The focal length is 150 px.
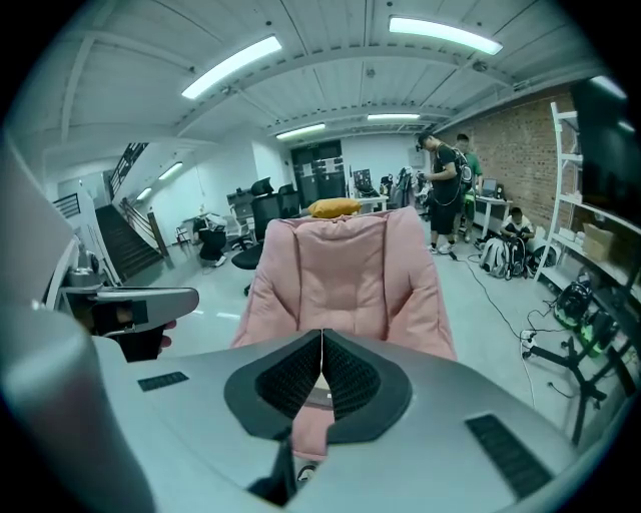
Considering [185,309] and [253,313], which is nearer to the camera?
[185,309]

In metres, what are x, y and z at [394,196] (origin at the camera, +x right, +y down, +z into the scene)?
(1.154, -0.966, 2.229)

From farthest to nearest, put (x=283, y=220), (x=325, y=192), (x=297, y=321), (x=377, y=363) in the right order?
(x=325, y=192)
(x=283, y=220)
(x=297, y=321)
(x=377, y=363)

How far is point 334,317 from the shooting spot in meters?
0.573

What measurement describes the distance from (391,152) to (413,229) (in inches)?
199.48

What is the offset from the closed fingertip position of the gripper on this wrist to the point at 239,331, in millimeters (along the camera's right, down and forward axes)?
(-254, 183, 310)

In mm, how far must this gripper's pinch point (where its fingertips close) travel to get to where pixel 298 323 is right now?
515

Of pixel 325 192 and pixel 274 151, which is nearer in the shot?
pixel 274 151

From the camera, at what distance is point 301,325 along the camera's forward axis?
1.843ft

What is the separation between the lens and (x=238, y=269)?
225.9 centimetres

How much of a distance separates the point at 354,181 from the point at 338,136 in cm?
314.6

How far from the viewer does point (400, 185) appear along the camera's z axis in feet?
6.868

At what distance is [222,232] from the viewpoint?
2.645m

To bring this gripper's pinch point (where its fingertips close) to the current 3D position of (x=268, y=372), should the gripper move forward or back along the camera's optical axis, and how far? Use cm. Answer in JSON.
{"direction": "back", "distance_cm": 4.8}

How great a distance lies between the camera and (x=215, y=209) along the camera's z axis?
3.452m

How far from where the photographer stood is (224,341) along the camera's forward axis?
105.9cm

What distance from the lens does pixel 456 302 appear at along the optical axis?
1057 mm

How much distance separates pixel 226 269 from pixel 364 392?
2.786 m

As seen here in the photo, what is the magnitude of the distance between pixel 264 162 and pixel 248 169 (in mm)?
524

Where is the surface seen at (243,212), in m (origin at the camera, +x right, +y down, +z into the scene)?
(-1.889, -1.048, 3.328)

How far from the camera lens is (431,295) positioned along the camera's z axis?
1.226ft

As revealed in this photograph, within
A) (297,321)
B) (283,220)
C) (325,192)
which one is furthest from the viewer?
(325,192)

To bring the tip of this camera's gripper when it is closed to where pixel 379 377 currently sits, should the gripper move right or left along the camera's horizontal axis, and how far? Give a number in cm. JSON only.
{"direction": "right", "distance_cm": 3.2}

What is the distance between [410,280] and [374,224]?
24.7 centimetres

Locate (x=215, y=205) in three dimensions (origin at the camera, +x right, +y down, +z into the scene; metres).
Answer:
(-2.822, -1.340, 3.419)

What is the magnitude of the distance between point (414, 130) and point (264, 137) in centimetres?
454.1

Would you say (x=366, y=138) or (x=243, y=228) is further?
(x=366, y=138)
